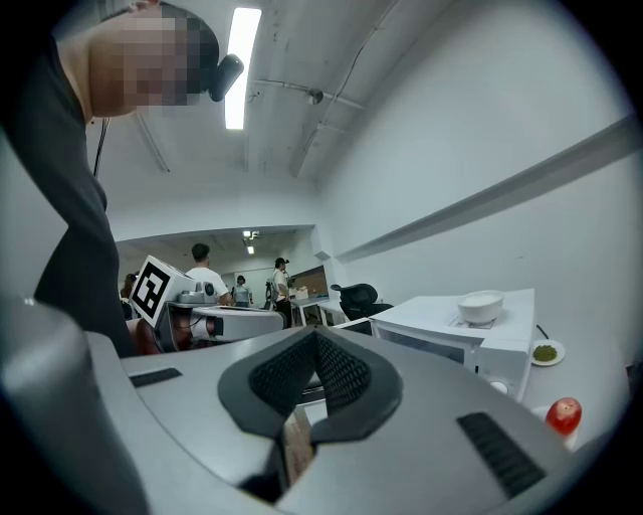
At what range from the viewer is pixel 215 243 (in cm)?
493.3

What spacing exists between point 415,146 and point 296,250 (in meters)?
4.42

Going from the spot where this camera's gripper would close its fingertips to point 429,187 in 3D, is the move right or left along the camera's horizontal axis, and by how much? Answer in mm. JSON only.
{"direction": "right", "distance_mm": 918}

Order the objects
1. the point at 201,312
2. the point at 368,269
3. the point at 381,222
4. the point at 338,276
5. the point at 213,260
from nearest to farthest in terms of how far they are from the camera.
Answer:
the point at 201,312 < the point at 381,222 < the point at 368,269 < the point at 338,276 < the point at 213,260

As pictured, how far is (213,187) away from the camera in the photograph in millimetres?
2198

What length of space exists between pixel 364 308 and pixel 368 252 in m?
1.30

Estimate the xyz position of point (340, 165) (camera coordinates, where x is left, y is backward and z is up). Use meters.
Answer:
(-0.311, -2.155, 1.365)

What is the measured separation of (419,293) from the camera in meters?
1.40

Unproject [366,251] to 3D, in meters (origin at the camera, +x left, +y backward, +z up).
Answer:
(-0.660, -2.119, 0.022)

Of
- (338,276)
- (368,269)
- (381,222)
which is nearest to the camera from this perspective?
(381,222)

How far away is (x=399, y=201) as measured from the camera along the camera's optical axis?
4.454 ft

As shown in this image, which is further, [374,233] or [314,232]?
[314,232]

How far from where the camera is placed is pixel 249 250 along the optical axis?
5.34 metres

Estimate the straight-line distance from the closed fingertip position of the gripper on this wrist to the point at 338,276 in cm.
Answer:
258.9

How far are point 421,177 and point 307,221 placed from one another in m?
2.00

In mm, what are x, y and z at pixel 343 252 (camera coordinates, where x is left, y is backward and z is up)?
(-374, -2441, 9)

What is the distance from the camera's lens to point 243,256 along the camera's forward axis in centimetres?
530.1

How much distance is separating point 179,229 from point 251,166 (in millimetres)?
1628

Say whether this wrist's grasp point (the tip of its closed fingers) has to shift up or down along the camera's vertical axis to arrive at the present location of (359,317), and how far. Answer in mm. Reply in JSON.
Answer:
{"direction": "down", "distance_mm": 365}

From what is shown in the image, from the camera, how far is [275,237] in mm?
5539

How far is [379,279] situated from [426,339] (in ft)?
5.77

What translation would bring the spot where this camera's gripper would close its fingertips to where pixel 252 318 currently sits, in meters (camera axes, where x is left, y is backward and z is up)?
(0.065, -0.042, -0.017)

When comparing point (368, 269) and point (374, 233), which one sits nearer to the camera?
point (374, 233)

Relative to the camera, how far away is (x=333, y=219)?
2577 millimetres

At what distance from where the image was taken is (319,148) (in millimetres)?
2194

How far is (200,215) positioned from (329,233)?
2.23 m

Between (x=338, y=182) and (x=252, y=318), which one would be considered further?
(x=338, y=182)
